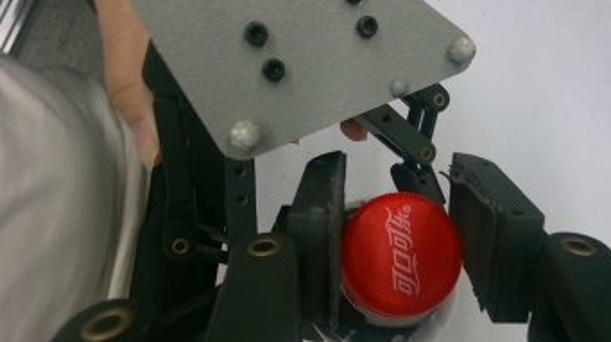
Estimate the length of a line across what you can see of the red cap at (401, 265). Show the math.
Actual size ≈ 2.7 cm
Edge pixels: (401, 194), (401, 317)
Size in the image = 317 - 194 = 123 px
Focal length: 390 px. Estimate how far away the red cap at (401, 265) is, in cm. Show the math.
Depth = focal length × actual size / size in the image = 390 × 2.7 / 123 = 8.6 cm
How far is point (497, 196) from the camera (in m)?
0.081
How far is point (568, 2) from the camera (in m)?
0.364
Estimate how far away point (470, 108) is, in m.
0.322
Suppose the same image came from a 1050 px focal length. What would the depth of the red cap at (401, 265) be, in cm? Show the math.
Depth = focal length × actual size / size in the image = 1050 × 2.7 / 123 = 23.0 cm
